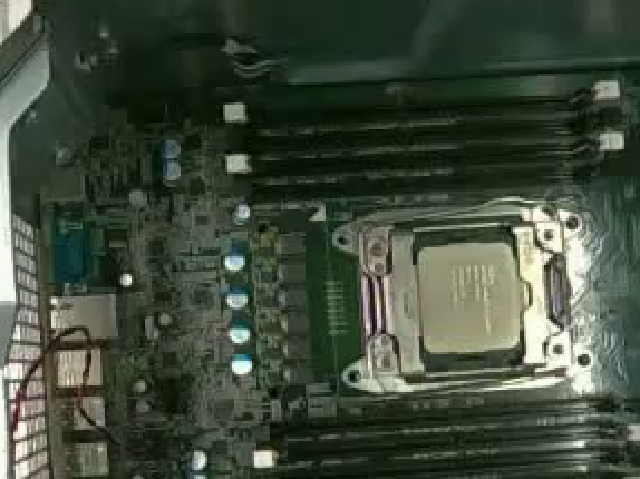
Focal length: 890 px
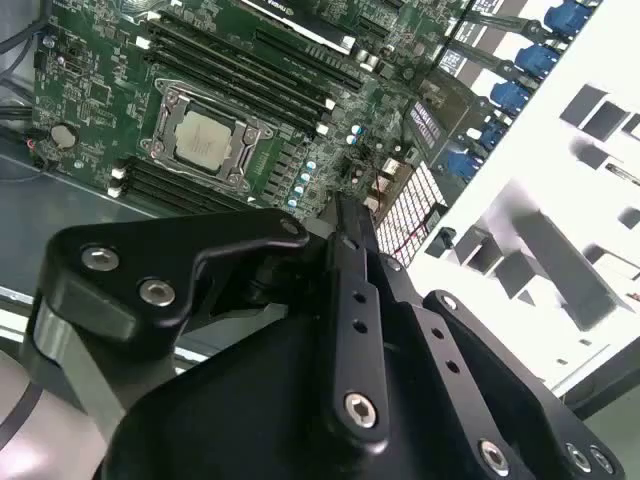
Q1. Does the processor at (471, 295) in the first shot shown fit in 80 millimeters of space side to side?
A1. yes

